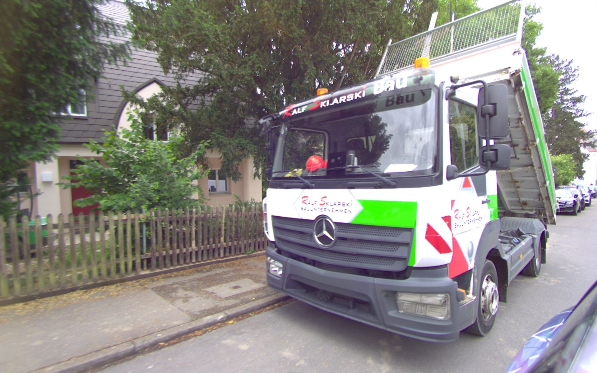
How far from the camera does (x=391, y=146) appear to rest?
4087mm

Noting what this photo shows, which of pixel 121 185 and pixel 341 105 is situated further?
pixel 121 185

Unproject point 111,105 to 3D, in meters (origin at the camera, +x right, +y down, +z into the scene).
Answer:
(-7.04, -2.86, 11.85)

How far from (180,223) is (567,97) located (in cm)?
6639

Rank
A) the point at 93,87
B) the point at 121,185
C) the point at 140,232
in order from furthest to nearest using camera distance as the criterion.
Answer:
the point at 121,185
the point at 140,232
the point at 93,87

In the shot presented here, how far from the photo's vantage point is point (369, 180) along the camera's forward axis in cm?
269

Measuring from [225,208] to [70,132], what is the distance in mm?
8897

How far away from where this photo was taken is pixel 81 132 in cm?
1123

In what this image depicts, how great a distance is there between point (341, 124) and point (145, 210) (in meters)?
3.40

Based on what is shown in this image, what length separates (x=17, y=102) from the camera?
414 centimetres

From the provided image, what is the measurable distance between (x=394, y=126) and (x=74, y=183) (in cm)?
528

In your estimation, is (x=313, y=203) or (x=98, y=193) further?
(x=98, y=193)

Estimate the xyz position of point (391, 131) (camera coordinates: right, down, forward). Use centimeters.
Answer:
(129, -66, 409)

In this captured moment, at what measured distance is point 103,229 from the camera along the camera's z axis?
5382mm

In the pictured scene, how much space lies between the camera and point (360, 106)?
3.20 meters

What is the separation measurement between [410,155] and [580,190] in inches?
1078

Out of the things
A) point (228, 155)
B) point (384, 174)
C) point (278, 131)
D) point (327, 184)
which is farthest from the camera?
point (228, 155)

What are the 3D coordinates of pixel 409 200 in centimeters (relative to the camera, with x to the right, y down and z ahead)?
(93, 14, 249)

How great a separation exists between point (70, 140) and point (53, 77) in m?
8.37

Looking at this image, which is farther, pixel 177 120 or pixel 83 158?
pixel 177 120

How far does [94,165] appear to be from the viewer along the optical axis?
6.11 metres

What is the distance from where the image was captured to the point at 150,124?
8200mm

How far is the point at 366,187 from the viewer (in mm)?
2799
